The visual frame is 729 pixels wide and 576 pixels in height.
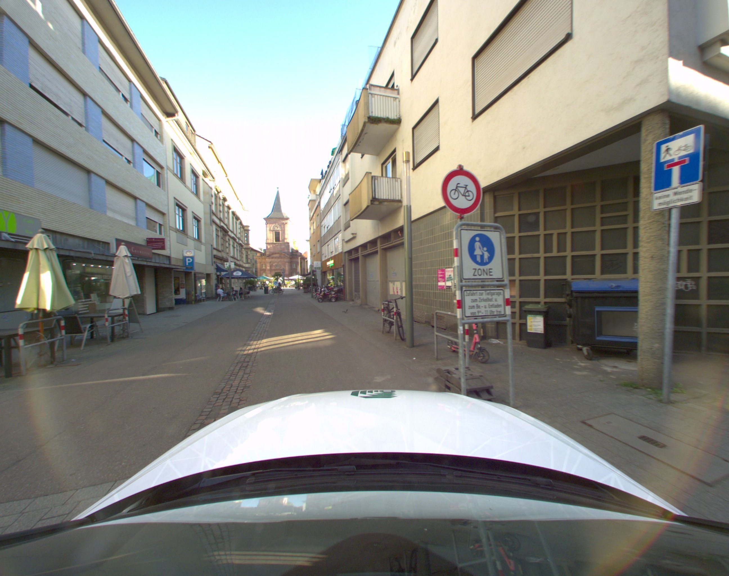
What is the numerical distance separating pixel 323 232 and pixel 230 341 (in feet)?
81.4

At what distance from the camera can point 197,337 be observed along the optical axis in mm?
8050

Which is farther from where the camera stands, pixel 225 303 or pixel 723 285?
pixel 225 303

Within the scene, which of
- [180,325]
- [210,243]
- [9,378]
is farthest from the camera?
[210,243]

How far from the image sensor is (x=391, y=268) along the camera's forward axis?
526 inches

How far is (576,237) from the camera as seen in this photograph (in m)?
5.94

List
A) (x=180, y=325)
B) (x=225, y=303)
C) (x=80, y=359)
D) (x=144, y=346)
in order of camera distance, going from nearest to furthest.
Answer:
1. (x=80, y=359)
2. (x=144, y=346)
3. (x=180, y=325)
4. (x=225, y=303)

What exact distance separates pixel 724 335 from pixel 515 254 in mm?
3756

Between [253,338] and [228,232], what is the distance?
35304 millimetres

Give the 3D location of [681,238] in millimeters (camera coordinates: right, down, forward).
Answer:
(5928, -903, 5180)

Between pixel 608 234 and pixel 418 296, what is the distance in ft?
18.0

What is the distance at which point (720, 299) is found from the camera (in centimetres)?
500

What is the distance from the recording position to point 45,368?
5277 mm

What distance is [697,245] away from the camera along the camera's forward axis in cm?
509

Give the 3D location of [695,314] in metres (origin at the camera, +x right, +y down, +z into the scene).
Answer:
(6.10, 0.51, 5.10)

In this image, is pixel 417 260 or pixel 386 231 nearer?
pixel 417 260

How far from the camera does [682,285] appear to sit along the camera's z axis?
520 cm

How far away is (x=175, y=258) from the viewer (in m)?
18.4

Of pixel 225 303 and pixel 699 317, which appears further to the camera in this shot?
pixel 225 303

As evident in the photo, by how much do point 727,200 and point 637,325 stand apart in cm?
360

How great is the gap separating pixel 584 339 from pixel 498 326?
1.87 meters

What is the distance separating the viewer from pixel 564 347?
5.87 m

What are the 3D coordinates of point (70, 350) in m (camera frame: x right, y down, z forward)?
(-7.29, 1.55, 6.65)
